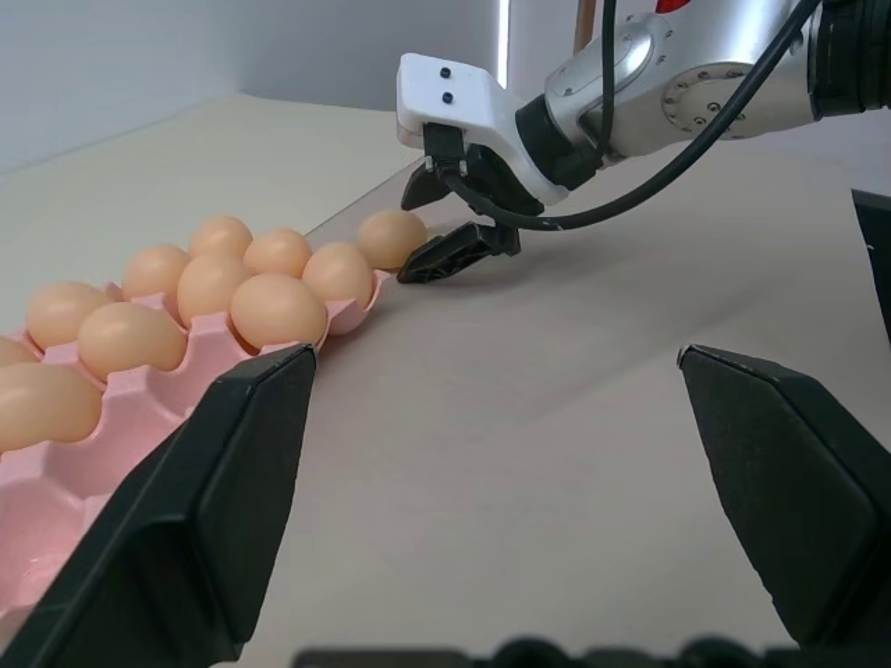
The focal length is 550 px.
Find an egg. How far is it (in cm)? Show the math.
Position in the image: (48, 402)
Edge pixels: (50, 365), (50, 439)
Span in the image = 439 - 365 = 74 px
Actual span: about 3.1 cm
Distance = focal length * actual span / span in the image = 550 * 3.1 / 74 = 23.0 cm
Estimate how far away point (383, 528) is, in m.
0.212
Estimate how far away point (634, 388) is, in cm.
27.0
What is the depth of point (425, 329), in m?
0.320
